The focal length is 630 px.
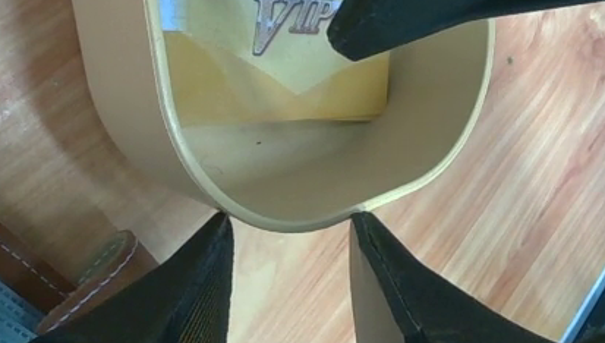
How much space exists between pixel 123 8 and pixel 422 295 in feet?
0.240

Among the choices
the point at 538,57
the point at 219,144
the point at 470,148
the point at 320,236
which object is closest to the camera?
the point at 219,144

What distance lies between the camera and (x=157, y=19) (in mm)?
111

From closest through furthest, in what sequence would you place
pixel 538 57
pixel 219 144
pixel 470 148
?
pixel 219 144, pixel 470 148, pixel 538 57

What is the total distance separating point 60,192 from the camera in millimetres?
147

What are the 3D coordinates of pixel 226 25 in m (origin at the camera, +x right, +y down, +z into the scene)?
(-0.018, -0.035, 0.152)

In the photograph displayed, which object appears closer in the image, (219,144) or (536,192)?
(219,144)

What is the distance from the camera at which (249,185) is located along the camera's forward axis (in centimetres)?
16.3

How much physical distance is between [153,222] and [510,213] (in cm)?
17.0

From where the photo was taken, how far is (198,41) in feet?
0.486

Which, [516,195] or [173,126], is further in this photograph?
[516,195]

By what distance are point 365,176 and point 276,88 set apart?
0.106 feet

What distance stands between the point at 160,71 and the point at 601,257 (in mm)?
303

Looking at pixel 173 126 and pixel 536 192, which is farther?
pixel 536 192

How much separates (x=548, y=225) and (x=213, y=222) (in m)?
0.215

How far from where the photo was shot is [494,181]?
263 millimetres

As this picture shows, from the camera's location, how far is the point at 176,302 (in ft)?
0.291

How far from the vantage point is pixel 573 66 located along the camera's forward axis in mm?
292

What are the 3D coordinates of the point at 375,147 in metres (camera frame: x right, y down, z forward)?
(0.020, -0.007, 0.177)

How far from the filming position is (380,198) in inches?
5.93

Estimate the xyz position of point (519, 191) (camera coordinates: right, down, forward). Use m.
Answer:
(0.095, 0.008, 0.277)

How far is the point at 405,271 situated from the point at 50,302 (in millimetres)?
84

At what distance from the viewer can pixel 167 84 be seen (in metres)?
0.114
